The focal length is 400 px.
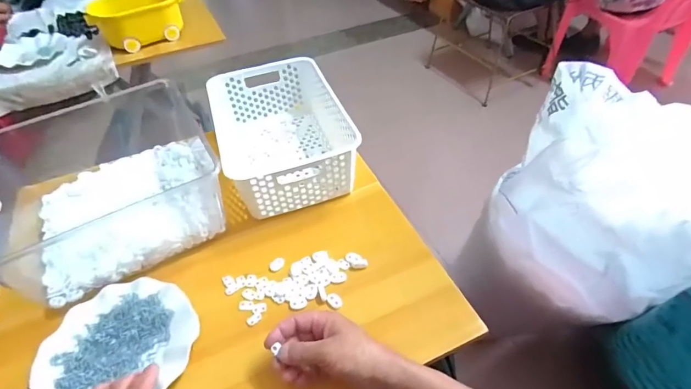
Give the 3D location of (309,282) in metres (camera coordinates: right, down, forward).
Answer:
(-0.050, 0.123, 0.557)

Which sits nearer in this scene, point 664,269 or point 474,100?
point 664,269

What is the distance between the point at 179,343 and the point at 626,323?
74.2 cm

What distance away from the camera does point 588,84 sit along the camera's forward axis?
2.064 ft

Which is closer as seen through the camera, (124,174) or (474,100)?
(124,174)

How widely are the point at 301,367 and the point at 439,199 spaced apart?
5.648ft

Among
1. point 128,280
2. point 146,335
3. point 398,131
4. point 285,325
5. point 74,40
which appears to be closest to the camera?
point 285,325

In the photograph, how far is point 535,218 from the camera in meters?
0.658

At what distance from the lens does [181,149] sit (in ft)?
2.433

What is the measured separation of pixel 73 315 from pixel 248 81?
48.4 cm

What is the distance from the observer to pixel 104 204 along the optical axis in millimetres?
663

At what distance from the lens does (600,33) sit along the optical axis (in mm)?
1808

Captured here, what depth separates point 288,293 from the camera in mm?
548

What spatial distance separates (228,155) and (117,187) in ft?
0.634

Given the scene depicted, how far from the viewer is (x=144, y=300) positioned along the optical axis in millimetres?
538

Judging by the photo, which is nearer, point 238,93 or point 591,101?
point 591,101

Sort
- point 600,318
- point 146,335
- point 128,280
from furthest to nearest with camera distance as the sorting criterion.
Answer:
1. point 600,318
2. point 128,280
3. point 146,335

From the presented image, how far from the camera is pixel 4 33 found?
1233 mm

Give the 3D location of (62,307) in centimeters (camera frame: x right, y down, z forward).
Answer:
(-38.5, 15.4, 54.3)

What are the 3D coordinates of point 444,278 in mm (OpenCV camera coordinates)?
(136, 116, 552)

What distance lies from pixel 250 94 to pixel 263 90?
26 mm

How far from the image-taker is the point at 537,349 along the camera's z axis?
93.2 cm

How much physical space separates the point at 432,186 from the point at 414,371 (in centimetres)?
172.9
